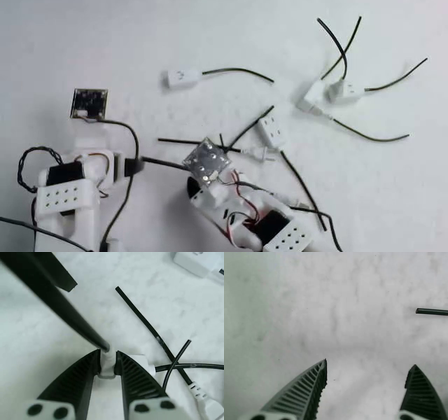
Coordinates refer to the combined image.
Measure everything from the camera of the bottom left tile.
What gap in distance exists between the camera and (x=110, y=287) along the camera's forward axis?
7.69 inches

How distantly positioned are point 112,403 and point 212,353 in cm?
12.2

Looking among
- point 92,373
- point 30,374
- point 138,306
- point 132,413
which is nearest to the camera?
point 132,413

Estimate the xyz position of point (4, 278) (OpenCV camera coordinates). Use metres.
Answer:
(-0.133, -0.069, 0.188)

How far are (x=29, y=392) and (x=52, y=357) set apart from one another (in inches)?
1.49

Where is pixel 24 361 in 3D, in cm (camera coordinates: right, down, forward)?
(-9.2, 2.6, 15.9)

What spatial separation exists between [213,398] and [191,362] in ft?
0.135

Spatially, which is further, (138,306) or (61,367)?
(138,306)

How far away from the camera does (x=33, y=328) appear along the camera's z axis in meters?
0.171

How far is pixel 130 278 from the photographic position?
202 mm

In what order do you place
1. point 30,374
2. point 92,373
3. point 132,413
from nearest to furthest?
1. point 132,413
2. point 92,373
3. point 30,374

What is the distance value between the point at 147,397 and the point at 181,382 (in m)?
0.097

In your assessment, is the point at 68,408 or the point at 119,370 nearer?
the point at 68,408

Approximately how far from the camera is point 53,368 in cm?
16.0

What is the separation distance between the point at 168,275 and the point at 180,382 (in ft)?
0.441

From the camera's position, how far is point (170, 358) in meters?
0.169

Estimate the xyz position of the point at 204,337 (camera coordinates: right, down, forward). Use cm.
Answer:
(10.3, 0.1, 18.3)

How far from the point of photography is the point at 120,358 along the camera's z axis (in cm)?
12.6

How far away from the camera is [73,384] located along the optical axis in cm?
9.3

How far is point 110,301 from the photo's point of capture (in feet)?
0.620

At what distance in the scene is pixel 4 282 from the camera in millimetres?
186

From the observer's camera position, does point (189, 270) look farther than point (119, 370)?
Yes

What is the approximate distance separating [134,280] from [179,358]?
0.359 ft
